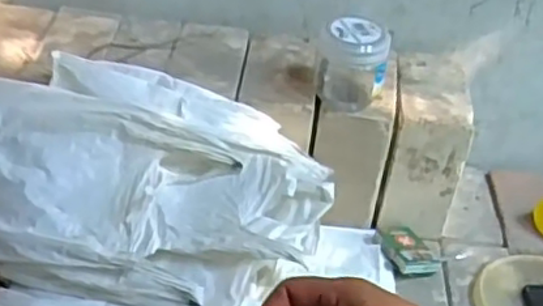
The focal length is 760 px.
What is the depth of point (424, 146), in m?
1.08
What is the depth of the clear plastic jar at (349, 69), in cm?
99.2
